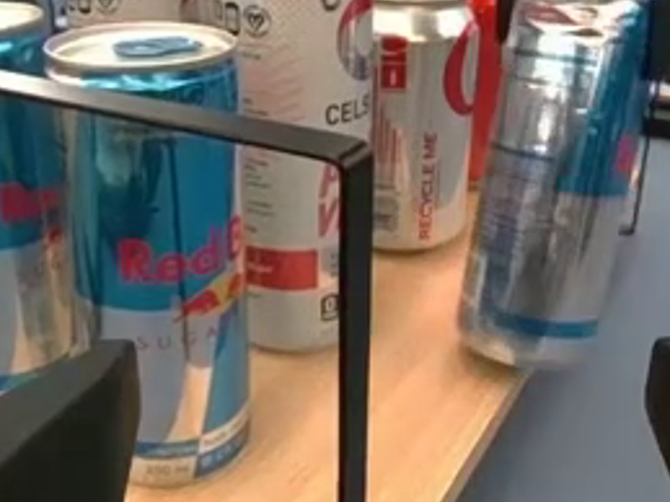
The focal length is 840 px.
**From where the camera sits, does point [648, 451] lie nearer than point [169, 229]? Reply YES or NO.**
NO.

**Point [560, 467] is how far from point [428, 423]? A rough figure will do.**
9 cm.

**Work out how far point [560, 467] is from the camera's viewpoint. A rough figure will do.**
35 cm.

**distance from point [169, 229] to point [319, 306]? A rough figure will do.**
11 cm.

